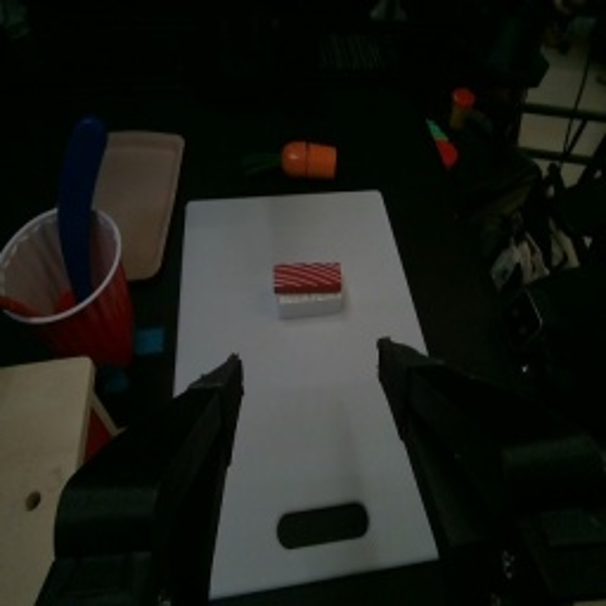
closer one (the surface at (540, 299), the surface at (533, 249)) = The surface at (540, 299).
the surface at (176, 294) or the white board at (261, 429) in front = The white board at (261, 429).
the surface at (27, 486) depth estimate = 22.3 cm.
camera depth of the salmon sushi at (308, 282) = 40.2 cm.
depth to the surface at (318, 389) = 38.1 cm.
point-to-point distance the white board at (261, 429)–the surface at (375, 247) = 23.1 cm.
